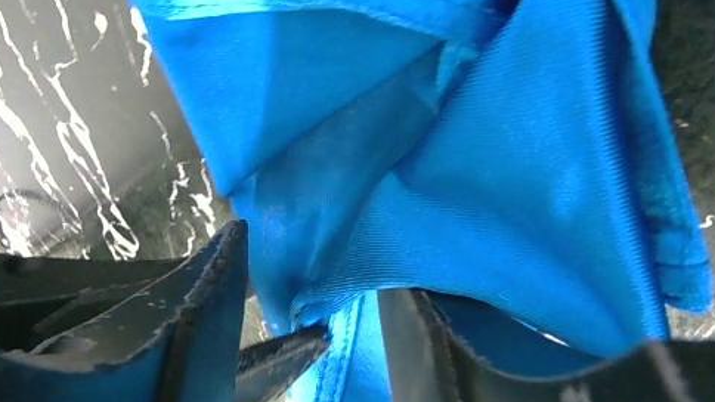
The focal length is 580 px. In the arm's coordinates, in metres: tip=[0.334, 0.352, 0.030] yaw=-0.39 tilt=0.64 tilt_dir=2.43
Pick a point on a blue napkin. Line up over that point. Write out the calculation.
Blue napkin: at (409, 73)
Where the gripper would land: (309, 239)
Gap right in the image ≈ 0.019 m
Gap up in the image ≈ 0.051 m
Image right, in the arm's axes = (cos(yaw), sin(yaw)) = (cos(-0.39), sin(-0.39)) = (0.925, -0.380)
Image up, in the arm's axes = (-sin(yaw), cos(yaw)) = (0.380, 0.925)
Move = gap right · image right + gap up · image up = 0.019 · (0.925, -0.380) + 0.051 · (0.380, 0.925) = (0.037, 0.040) m
Goal = tip + move = (0.334, 0.352) + (0.037, 0.040) = (0.371, 0.392) m
Distance to move = √(0.037² + 0.040²) = 0.054 m
Lined up before the move (within 0.02 m)? 0.054 ≥ 0.02, so no
